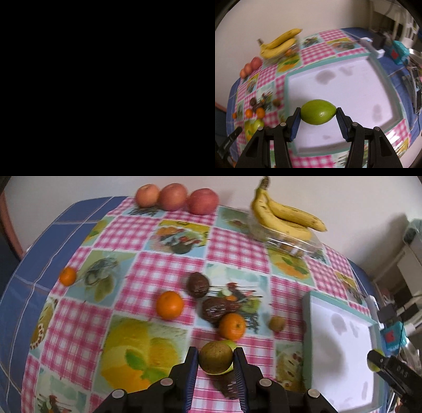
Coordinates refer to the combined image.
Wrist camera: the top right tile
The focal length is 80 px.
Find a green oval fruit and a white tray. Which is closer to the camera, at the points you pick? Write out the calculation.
Green oval fruit: at (318, 111), depth ≈ 9.7 cm
White tray: at (344, 90), depth ≈ 20.1 cm
Depths: 9.7 < 20.1
Closer: green oval fruit
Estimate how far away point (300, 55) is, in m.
0.30
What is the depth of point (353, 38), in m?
0.31
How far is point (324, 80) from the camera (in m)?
0.23
